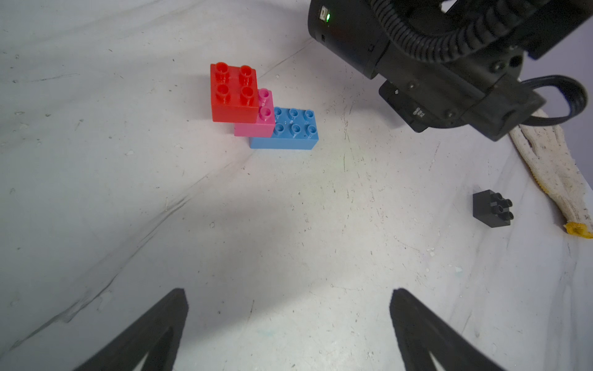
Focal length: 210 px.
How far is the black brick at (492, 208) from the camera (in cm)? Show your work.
True size ≈ 4.2 cm
Endpoints: (492, 191), (493, 227)
Size in pixels = √((493 − 492)² + (227 − 191)²) = 36 px
Distance from the camera = focal length × true size / size in pixels = 210 × 4.2 / 36 = 24.5 cm
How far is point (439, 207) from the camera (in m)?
0.247
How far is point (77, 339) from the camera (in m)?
0.124
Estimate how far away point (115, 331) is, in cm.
13.0
